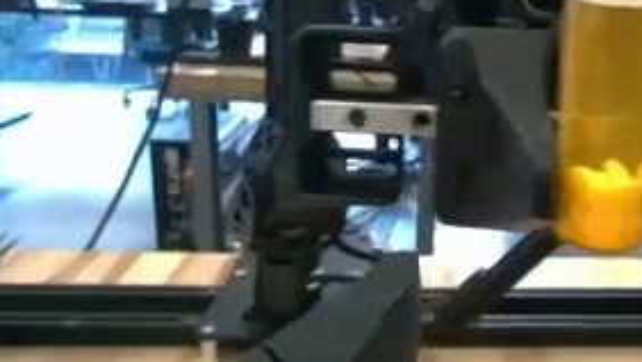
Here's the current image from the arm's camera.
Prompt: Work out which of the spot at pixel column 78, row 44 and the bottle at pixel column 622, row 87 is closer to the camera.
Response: the bottle at pixel column 622, row 87

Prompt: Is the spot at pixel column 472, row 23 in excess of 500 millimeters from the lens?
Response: no

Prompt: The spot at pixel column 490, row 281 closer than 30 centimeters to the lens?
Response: no

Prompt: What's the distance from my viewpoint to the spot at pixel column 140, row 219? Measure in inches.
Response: approximately 121.2 inches

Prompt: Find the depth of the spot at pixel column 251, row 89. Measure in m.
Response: approximately 1.826 meters

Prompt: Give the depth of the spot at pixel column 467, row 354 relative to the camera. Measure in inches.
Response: approximately 23.8 inches

